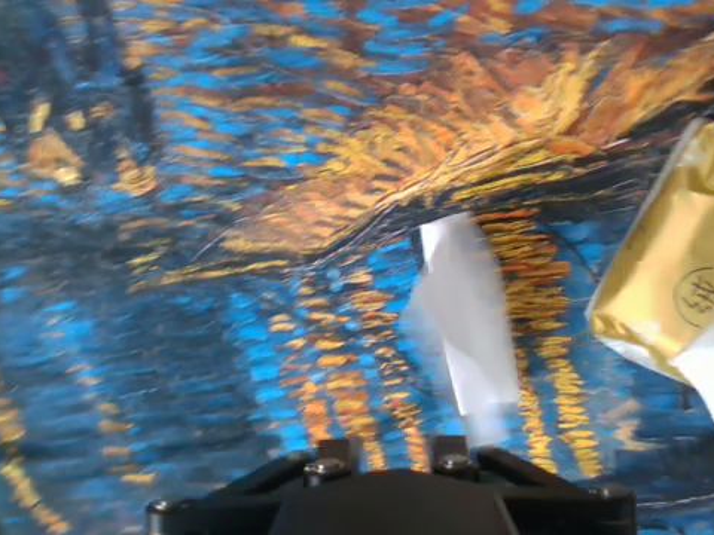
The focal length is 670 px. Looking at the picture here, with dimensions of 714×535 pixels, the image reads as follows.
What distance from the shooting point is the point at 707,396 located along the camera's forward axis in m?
0.33

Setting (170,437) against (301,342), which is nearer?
(301,342)

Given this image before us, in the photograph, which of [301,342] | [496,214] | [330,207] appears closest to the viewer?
[496,214]

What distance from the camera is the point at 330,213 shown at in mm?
431

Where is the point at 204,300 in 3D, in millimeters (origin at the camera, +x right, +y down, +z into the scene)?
(-106, 23, 479)

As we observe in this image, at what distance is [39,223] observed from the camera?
49.8cm

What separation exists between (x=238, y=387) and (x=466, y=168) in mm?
229

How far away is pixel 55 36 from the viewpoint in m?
0.45

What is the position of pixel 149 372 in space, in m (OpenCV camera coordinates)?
(-0.153, 0.077, 0.511)

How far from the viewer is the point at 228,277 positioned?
468 millimetres

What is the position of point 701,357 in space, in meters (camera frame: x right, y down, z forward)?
(0.172, 0.045, 0.326)

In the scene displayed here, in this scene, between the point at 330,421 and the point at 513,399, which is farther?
the point at 330,421

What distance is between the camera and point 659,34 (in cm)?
34.9

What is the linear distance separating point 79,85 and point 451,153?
0.25m

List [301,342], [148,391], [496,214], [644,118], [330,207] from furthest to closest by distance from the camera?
[148,391]
[301,342]
[330,207]
[496,214]
[644,118]

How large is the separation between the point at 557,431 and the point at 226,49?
319mm

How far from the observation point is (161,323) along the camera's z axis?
0.49m

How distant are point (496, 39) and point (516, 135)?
0.06 metres

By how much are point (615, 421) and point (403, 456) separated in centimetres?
14.4

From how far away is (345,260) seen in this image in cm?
43.8

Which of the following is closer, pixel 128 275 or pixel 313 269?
pixel 313 269

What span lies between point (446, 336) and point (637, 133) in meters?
0.17

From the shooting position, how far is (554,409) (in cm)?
42.7
